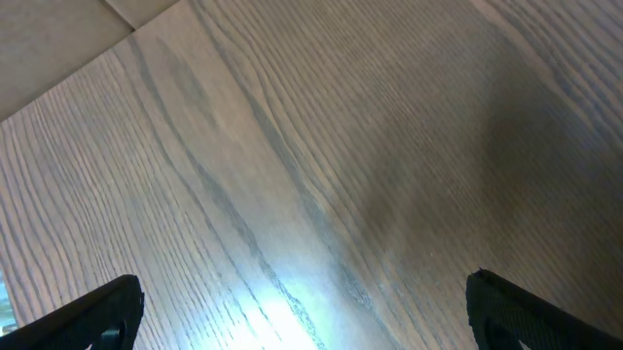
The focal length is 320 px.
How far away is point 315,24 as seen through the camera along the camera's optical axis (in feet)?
0.864

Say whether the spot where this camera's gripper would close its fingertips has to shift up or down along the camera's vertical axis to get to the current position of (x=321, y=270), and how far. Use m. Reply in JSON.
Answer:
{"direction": "down", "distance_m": 0.034}

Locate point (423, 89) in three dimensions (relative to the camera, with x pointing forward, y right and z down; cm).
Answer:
(23.7, 8.3, -6.5)

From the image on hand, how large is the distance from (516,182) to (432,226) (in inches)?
2.52

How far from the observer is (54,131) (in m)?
0.288

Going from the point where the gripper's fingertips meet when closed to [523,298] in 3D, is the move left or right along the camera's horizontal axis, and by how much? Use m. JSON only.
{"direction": "right", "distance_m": 0.046}

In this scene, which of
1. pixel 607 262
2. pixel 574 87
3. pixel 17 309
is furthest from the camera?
pixel 17 309

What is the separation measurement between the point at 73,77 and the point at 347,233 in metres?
0.294

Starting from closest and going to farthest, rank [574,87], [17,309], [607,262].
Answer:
1. [607,262]
2. [574,87]
3. [17,309]

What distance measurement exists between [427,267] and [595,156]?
0.135m

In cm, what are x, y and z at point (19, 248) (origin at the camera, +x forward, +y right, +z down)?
(27.0, -25.4, 6.3)

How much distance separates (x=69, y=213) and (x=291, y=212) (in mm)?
196

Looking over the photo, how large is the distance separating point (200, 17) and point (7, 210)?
0.804 feet

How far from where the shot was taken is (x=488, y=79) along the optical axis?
231 mm

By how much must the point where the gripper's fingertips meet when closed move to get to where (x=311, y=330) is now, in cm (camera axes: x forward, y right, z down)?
(12.3, -0.1, 7.3)

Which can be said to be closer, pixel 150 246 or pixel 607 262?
pixel 607 262

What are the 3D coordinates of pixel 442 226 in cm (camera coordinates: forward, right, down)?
(21.7, 8.9, 3.5)

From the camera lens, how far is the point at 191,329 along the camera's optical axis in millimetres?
232

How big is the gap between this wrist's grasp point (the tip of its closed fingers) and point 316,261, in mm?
134

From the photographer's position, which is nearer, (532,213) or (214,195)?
(532,213)

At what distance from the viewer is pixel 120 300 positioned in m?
0.076

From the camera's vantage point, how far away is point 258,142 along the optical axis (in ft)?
0.825

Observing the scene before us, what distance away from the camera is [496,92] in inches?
8.98

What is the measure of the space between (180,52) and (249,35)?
65mm

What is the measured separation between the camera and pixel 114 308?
0.241ft

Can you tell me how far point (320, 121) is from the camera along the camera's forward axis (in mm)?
246

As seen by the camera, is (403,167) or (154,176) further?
(154,176)
